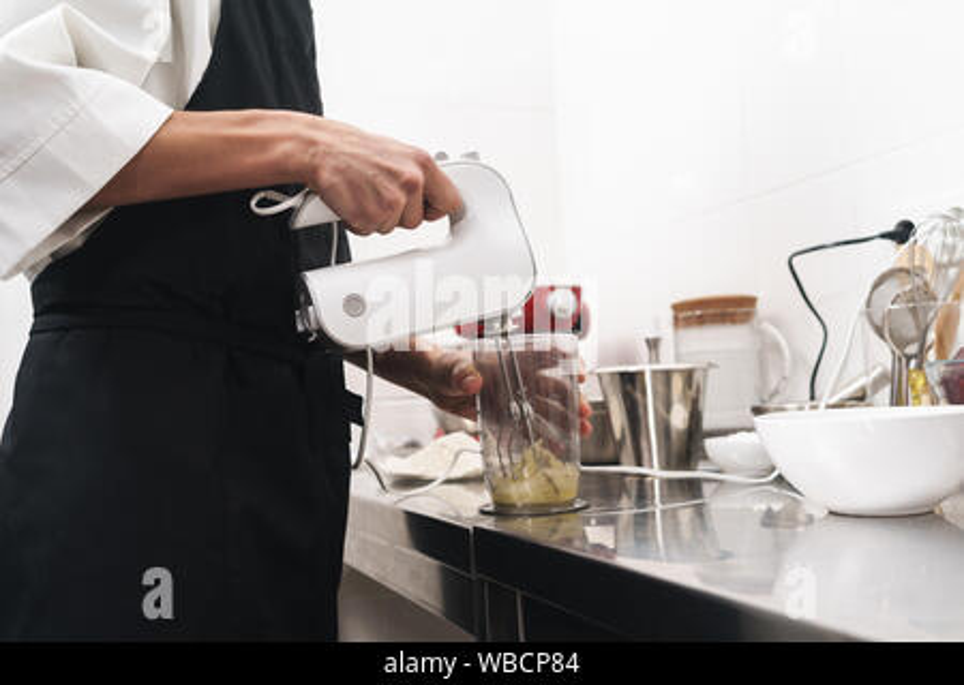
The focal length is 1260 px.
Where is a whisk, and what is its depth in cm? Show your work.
Pixel: (515, 403)
Endpoints: (506, 317), (515, 472)
Size in the image = √((515 − 506)² + (472 − 317)²) = 155 px
Actual size ≈ 13.8 cm
Distance from the camera = focal length × actual size / size in the image = 1260 × 13.8 / 155 = 112.2 cm
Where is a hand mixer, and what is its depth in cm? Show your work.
Pixel: (420, 275)
Endpoints: (305, 296), (532, 255)
Size in the image = √((532 − 305)² + (296 − 255)²) = 231 px
Actual size ≈ 19.3 cm
Distance from the camera = focal length × actual size / size in the image = 1260 × 19.3 / 231 = 105.3 cm
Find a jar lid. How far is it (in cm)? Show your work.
Pixel: (714, 311)
Endpoints: (673, 315), (755, 307)
Size in the image = √((755 − 673)² + (315 − 307)²) = 82 px
Actual size ≈ 9.9 cm
Distance from the camera = focal length × actual size / size in the image = 1260 × 9.9 / 82 = 152.1 cm
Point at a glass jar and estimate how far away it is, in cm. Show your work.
Pixel: (530, 422)
Endpoints: (525, 337), (534, 512)
Size in the image = √((534 − 525)² + (512 − 337)²) = 175 px
Actual size ≈ 15.7 cm
Distance from the camera = focal length × actual size / size in the image = 1260 × 15.7 / 175 = 113.0 cm
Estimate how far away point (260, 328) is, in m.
1.071
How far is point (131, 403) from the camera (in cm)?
100.2
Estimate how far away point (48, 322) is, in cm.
102.9
